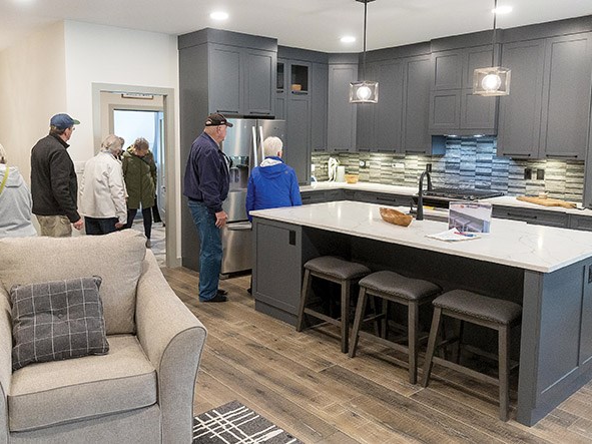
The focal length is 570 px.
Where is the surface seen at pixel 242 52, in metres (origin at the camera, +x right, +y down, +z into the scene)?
(-0.56, -1.77, 5.92)

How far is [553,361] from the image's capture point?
3042 millimetres

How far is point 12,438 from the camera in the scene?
80.8 inches

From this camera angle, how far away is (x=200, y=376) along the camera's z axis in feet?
11.3

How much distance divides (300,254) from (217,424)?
158cm

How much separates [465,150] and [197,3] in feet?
11.5

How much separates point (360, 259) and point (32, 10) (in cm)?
356

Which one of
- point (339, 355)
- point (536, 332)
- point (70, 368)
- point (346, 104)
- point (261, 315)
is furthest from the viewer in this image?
point (346, 104)

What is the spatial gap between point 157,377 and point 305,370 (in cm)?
146

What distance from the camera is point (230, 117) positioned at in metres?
5.90

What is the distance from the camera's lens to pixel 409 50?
6639mm

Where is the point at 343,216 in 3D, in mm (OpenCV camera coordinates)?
(345, -37, 4220)

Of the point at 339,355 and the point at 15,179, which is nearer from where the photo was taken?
the point at 15,179

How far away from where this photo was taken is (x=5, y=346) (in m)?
2.23

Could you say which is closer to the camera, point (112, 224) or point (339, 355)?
point (339, 355)

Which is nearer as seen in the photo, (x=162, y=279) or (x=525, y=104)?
(x=162, y=279)

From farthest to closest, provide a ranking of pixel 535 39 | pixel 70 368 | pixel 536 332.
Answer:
1. pixel 535 39
2. pixel 536 332
3. pixel 70 368

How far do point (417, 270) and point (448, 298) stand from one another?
75cm

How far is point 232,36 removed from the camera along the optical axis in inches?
228

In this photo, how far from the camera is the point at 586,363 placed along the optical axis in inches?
133

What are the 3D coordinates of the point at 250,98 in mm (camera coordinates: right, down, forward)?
(-483, -1316, 6053)

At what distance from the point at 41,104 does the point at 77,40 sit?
104cm

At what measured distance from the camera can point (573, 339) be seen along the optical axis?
3190mm
